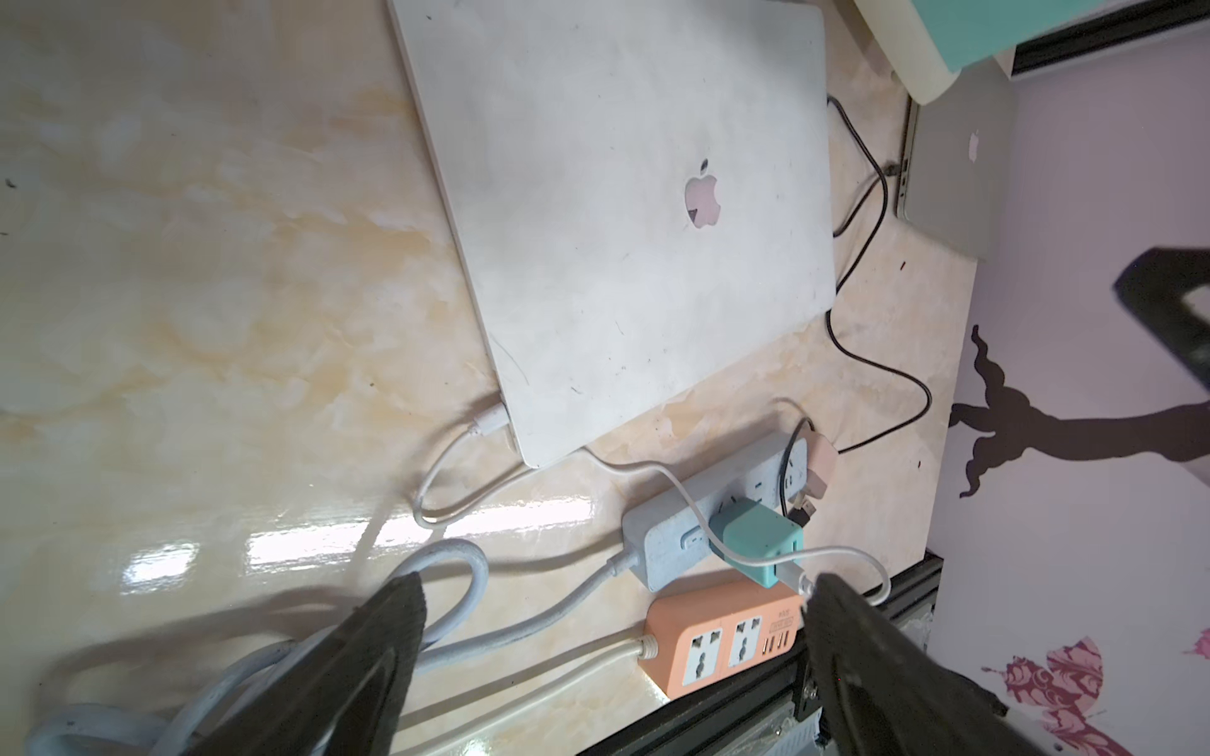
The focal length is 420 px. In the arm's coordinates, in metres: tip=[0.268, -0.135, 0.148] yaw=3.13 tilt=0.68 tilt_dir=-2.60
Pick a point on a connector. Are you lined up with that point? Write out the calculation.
Connector: at (491, 420)
Where the gripper would land if it went straight down: (453, 449)
Gap right in the image ≈ 0.017 m
Gap up in the image ≈ 0.011 m
Image right, in the arm's axes = (cos(yaw), sin(yaw)) = (cos(3.13), sin(3.13)) = (-1.000, 0.012)
Image up, in the arm's axes = (-sin(yaw), cos(yaw)) = (-0.012, -1.000)
Move = gap right × image right + gap up × image up = 0.017 × (-1.000, 0.012) + 0.011 × (-0.012, -1.000) = (-0.017, -0.011) m
New position = tip + move = (0.268, -0.135) + (-0.017, -0.011) = (0.251, -0.146) m
Distance to move = √((-0.017)² + (-0.011)²) = 0.02025 m
Lined up (within 0.02 m)? 0.02025 ≥ 0.02, so no
